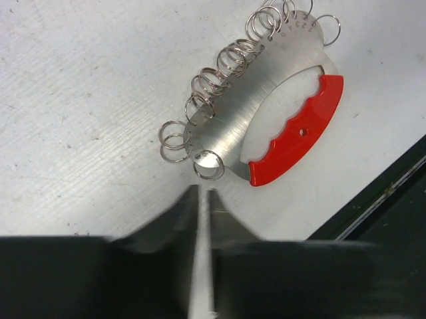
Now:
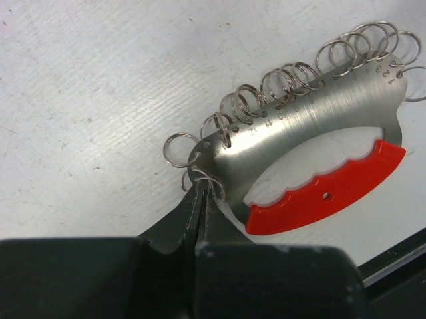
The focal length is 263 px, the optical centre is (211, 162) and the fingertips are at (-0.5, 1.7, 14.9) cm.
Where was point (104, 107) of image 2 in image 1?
[103, 83]
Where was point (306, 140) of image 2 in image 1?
[269, 95]
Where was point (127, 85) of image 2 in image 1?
[124, 64]
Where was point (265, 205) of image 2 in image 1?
[259, 159]
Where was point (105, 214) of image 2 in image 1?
[104, 184]
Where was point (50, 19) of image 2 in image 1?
[55, 9]
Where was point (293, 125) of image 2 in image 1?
[255, 85]
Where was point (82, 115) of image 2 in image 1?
[83, 91]
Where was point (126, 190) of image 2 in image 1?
[124, 158]
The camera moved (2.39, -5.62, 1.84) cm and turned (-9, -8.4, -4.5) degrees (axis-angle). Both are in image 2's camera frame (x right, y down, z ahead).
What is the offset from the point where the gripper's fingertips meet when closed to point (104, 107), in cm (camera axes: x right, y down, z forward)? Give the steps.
Same point in image 1: (103, 83)
Lens distortion: small
Corrected for the turn = (103, 83) rotated by (9, 8.4, 4.5) degrees = (149, 33)
Shift in y = 33 - 107 = -74 px
Pixels from centre = 33 - 162 = -129 px
Depth = (focal length × move down - pixels from centre × move ahead) / shift = (263 × (-5.62) - (-129) × 1.84) / (-74) = (-1478.06 - (-237.36)) / (-74) = -1240.7 / (-74) = 16.8 cm
Right of the camera = (x - centre x) × depth / focal length = (104 - 211) × 16.8 / 263 = -6.8 cm
Down from the camera = (y - centre y) × depth / focal length = (107 - 162) × 16.8 / 263 = -3.5 cm
From the fingertips = (right, down, depth) - fingertips = (-6.8, -3.5, 16.8) - (-0.5, 1.7, 14.9) = (-6.3, -5.2, 1.9) cm
Is that point where the fingertips would close? no
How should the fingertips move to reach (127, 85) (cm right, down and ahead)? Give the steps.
Same point in image 1: (124, 64)
Lens distortion: small
Corrected for the turn = (124, 64) rotated by (9, 8.4, 4.5) degrees = (170, 13)
Shift in y = 13 - 85 = -72 px
Pixels from centre = 13 - 162 = -149 px
Depth = (focal length × move down - pixels from centre × move ahead) / shift = (263 × (-5.62) - (-149) × 1.84) / (-72) = (-1478.06 - (-274.16)) / (-72) = -1203.9 / (-72) = 16.7 cm
Right of the camera = (x - centre x) × depth / focal length = (127 - 211) × 16.7 / 263 = -5.3 cm
Down from the camera = (y - centre y) × depth / focal length = (85 - 162) × 16.7 / 263 = -4.9 cm
From the fingertips = (right, down, depth) - fingertips = (-5.3, -4.9, 16.7) - (-0.5, 1.7, 14.9) = (-4.8, -6.6, 1.8) cm
Is that point where the fingertips would close? no
